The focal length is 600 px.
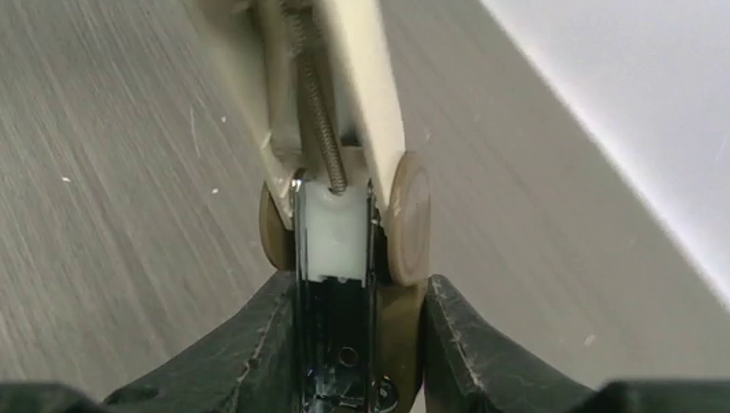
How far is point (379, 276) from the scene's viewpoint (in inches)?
4.58

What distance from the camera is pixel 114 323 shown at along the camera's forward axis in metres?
0.26

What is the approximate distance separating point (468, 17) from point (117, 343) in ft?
1.59

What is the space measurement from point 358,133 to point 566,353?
33.4 centimetres

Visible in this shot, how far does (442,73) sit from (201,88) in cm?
23.1

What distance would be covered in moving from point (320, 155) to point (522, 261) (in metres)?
0.34

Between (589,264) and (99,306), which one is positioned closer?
(99,306)

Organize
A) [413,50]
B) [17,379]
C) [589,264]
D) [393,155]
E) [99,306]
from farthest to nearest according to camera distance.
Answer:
[413,50] > [589,264] > [99,306] > [17,379] > [393,155]

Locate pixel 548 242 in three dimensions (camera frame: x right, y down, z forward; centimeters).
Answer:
(13.9, 2.7, 44.5)

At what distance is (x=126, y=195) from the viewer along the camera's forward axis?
0.966 ft

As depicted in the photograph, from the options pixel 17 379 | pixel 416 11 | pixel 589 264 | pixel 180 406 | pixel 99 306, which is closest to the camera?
pixel 180 406

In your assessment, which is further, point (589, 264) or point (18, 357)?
point (589, 264)

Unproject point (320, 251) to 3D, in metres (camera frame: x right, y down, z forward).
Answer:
(-0.008, 0.009, 0.113)

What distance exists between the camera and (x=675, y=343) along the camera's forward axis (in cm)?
45.0

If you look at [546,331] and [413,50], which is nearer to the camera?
[546,331]

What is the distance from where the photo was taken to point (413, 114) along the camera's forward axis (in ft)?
1.49

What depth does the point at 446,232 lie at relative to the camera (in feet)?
1.30

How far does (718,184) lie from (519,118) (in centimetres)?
19.6

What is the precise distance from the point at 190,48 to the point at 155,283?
0.566 feet

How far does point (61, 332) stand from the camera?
242mm

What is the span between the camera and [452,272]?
37.4cm

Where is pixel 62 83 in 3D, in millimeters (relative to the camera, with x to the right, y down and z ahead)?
(-160, -65, 316)

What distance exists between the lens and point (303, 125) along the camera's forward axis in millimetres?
99
